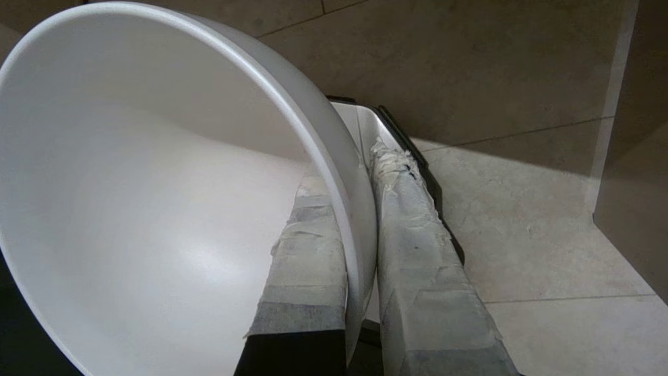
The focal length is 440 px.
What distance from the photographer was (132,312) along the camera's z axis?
14.5 cm

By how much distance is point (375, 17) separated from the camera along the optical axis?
93.3 cm

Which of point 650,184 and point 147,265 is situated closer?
point 147,265

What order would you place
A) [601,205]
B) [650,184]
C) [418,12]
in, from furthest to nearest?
1. [418,12]
2. [601,205]
3. [650,184]

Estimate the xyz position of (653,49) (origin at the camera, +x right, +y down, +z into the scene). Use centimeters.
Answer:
(44.6, -19.4, 61.2)

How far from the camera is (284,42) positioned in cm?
102.2

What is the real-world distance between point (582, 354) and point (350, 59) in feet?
2.56

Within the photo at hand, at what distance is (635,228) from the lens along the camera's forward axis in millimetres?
571

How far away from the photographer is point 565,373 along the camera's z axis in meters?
0.90

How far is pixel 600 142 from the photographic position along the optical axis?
0.81 meters

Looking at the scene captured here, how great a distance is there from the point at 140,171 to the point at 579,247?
90.0 cm

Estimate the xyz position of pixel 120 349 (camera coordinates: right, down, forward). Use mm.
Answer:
(-71, 53, 141)

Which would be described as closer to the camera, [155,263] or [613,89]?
[155,263]

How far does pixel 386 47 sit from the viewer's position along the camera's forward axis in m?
0.94

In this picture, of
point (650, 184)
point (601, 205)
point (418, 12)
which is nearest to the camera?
point (650, 184)

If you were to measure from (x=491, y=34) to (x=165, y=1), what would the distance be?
823mm

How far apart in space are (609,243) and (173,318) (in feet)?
2.95

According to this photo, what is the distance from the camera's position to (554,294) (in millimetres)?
884

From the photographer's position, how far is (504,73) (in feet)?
2.80

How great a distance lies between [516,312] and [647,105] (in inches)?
19.39

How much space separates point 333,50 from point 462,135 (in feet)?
1.13

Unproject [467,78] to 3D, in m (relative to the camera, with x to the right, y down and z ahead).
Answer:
(0.269, -0.222, 0.883)

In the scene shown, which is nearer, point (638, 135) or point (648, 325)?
point (638, 135)
